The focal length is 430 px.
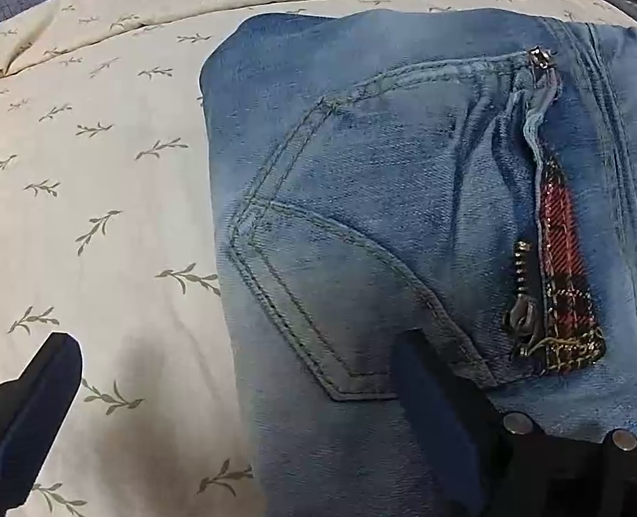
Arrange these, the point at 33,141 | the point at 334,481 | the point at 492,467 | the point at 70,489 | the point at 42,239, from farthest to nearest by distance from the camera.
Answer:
the point at 33,141 → the point at 42,239 → the point at 70,489 → the point at 334,481 → the point at 492,467

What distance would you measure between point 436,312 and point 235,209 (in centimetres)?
6.9

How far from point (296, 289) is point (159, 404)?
0.067m

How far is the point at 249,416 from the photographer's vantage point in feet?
0.359

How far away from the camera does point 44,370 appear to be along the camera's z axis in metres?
0.080

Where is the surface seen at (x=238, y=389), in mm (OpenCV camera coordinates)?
(-21, 37, 115)

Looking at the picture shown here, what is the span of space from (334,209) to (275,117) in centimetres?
4.5

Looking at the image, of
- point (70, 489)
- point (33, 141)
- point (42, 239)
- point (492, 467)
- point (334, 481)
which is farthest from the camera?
point (33, 141)

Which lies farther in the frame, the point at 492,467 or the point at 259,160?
the point at 259,160

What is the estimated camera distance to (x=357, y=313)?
0.360 feet

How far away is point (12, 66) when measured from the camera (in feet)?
0.894

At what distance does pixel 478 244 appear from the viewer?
108 millimetres

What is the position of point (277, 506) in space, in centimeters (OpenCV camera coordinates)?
(-0.7, 6.4, 9.7)

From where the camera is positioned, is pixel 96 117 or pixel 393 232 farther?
pixel 96 117

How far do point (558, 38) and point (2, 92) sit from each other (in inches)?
14.93

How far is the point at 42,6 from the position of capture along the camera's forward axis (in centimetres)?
30.7

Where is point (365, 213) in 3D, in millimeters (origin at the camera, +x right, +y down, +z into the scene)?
(13, -12, 118)

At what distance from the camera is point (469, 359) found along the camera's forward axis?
0.337ft

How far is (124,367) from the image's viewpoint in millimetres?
141

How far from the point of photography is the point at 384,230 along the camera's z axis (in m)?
0.115

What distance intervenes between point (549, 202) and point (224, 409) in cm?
12.0

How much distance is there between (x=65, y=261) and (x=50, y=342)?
0.277 ft

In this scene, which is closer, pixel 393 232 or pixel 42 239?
pixel 393 232
